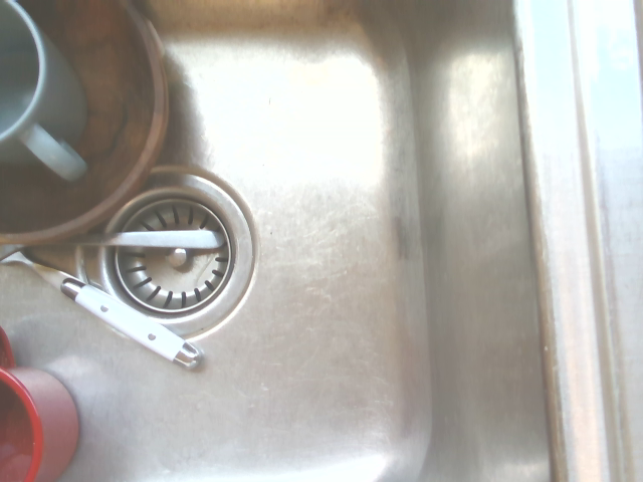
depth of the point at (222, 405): 402 mm
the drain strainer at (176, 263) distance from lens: 411 mm
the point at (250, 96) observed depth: 416 mm
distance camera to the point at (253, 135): 415 mm
